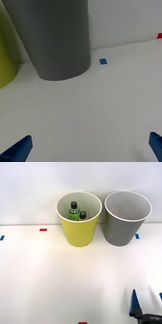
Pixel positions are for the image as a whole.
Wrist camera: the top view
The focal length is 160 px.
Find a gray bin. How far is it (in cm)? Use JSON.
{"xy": [53, 23], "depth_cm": 31.9}
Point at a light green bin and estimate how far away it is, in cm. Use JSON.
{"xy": [2, 56], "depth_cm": 39.8}
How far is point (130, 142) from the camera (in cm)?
22.8
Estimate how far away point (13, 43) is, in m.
0.500
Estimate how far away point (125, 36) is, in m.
0.549
